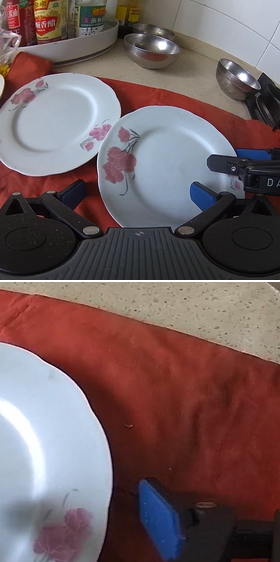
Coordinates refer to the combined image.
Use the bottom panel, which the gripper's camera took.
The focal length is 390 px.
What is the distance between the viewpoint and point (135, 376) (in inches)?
8.12

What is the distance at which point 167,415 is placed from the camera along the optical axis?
0.193m

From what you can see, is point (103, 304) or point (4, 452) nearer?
point (4, 452)

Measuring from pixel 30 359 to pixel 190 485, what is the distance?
103 mm

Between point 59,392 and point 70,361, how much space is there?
0.109 ft

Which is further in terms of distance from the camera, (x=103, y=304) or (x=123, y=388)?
(x=103, y=304)

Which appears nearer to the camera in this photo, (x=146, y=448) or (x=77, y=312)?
(x=146, y=448)

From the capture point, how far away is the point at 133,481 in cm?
17.4

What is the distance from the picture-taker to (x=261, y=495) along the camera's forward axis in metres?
0.170

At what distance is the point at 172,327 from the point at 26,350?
9.0 centimetres

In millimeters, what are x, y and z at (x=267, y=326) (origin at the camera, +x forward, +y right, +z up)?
(234, 83, 58)

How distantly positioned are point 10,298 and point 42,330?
49 mm

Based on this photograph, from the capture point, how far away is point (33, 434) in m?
0.180

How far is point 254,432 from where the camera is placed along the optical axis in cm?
18.9

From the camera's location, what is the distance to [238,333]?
0.231 meters

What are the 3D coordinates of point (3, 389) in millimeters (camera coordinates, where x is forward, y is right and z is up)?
(191, -70, 16)

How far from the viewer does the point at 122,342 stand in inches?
8.61
